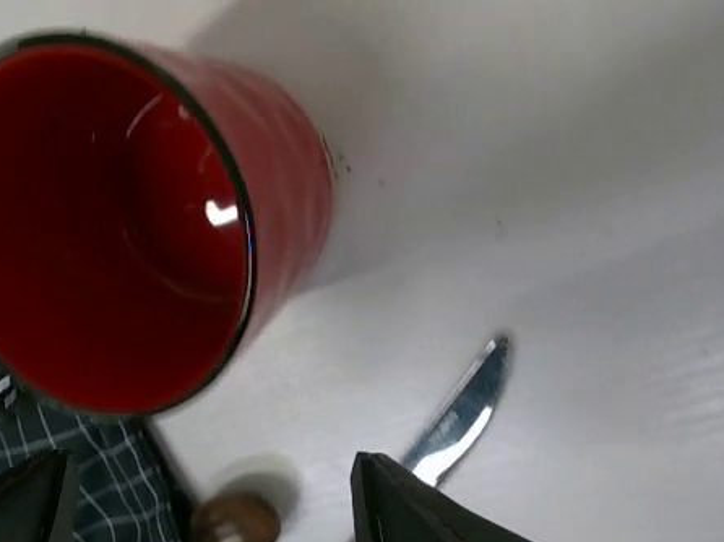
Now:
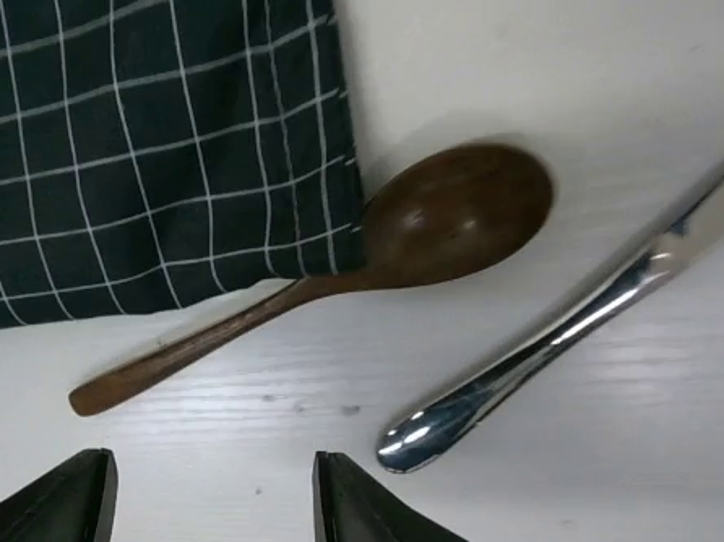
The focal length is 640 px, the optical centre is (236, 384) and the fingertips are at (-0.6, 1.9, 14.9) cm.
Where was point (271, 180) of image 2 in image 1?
[134, 514]
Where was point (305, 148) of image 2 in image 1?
[146, 498]
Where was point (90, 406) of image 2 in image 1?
out of view
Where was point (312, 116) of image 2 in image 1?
[143, 482]
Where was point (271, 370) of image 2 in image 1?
out of view
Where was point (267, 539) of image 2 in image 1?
out of view
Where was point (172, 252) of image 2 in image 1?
out of view
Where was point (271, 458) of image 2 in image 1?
out of view
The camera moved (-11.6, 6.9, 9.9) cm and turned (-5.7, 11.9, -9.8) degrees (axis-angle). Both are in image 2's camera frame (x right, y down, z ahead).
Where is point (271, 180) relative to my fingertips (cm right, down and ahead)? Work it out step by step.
Same point in image 1: (134, 514)
Lens distortion: small
With the camera's turn undone = (134, 514) rotated by (5.7, -11.9, 9.8) degrees = (-23, 423)
Parallax in x = -23 - 271 = -294 px
Pixels from centre = -23 - 236 = -259 px
Depth = (focal length * move right - pixels from centre * move ahead) / parallax = (640 * (-11.6) - (-259) * 9.9) / (-294) = (-7424 - (-2564.1)) / (-294) = -4859.9 / (-294) = 16.5 cm
Right of the camera = (x - centre x) * depth / focal length = (271 - 236) * 16.5 / 640 = 0.9 cm
Down from the camera = (y - centre y) * depth / focal length = (180 - 384) * 16.5 / 640 = -5.3 cm
From the fingertips = (right, down, depth) - fingertips = (0.9, -5.3, 16.5) - (-0.6, 1.9, 14.9) = (1.5, -7.2, 1.6) cm
Would closing now pinch that exact spot? no
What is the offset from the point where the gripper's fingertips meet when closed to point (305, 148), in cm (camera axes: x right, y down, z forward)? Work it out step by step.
Same point in image 1: (146, 498)
Lens distortion: small
With the camera's turn undone = (146, 498) rotated by (5.7, -11.9, 9.8) degrees = (-7, 408)
Parallax in x = -7 - 305 = -312 px
Pixels from centre = -7 - 236 = -243 px
Depth = (focal length * move right - pixels from centre * move ahead) / parallax = (640 * (-11.6) - (-243) * 9.9) / (-312) = (-7424 - (-2405.7)) / (-312) = -5018.3 / (-312) = 16.1 cm
Right of the camera = (x - centre x) * depth / focal length = (305 - 236) * 16.1 / 640 = 1.7 cm
Down from the camera = (y - centre y) * depth / focal length = (148 - 384) * 16.1 / 640 = -5.9 cm
From the fingertips = (right, down, depth) - fingertips = (1.7, -5.9, 16.1) - (-0.6, 1.9, 14.9) = (2.3, -7.8, 1.2) cm
Would closing now pinch that exact spot? no
